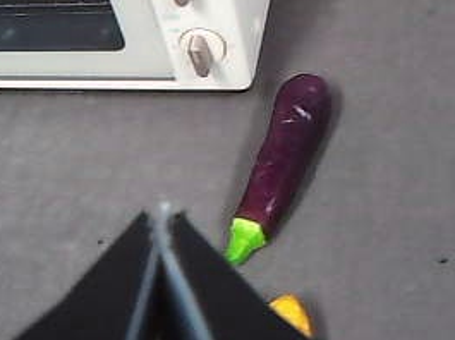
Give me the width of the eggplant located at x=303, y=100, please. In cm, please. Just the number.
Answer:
3.7
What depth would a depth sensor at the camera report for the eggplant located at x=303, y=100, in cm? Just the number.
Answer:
59.2
